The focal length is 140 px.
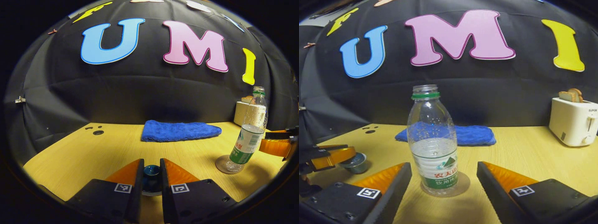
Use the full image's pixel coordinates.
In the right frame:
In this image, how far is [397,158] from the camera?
0.401m

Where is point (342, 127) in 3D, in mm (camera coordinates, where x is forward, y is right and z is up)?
(645, -636, -86)

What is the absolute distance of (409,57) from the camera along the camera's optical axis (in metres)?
0.575

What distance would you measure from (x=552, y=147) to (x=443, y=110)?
17.65 inches

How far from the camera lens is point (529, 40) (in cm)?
45.5

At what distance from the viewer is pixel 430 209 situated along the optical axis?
182mm

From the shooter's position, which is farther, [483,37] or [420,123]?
[483,37]

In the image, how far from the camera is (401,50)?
0.565 metres

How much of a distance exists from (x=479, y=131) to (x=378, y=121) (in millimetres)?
564

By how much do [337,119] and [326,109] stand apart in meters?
0.112

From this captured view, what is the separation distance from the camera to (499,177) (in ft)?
0.349

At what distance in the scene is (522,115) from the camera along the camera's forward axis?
59.6 cm

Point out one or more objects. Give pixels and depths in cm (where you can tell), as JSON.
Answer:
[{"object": "small teacup", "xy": [357, 166], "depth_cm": 28.1}, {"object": "round coaster", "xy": [463, 183]}, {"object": "white toaster", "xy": [574, 122]}, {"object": "clear water bottle", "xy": [433, 146]}]

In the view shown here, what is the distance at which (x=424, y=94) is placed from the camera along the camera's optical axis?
18.8 centimetres

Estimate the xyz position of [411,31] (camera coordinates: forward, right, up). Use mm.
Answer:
(524, -159, 434)

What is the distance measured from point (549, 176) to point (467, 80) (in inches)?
19.90

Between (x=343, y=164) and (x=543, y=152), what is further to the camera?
(x=543, y=152)

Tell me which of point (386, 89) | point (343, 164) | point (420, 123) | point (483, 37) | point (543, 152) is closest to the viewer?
point (420, 123)
